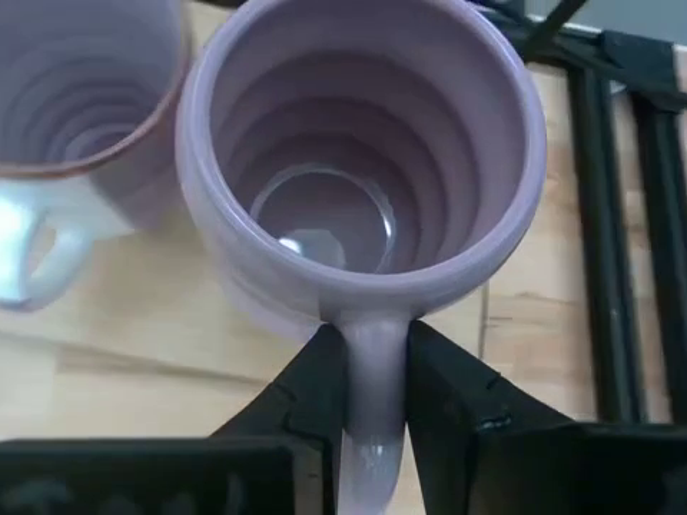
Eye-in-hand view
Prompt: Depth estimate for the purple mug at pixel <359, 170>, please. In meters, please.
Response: roughly 0.171 m

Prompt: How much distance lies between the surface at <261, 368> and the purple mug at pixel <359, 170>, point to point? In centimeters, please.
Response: roughly 10.7 cm

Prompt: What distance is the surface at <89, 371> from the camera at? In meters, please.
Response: roughly 0.241 m

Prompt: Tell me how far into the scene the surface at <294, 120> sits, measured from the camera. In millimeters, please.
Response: roughly 150 mm

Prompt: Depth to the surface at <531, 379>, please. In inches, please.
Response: roughly 11.7 in

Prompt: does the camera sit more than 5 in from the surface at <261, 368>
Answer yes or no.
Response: yes

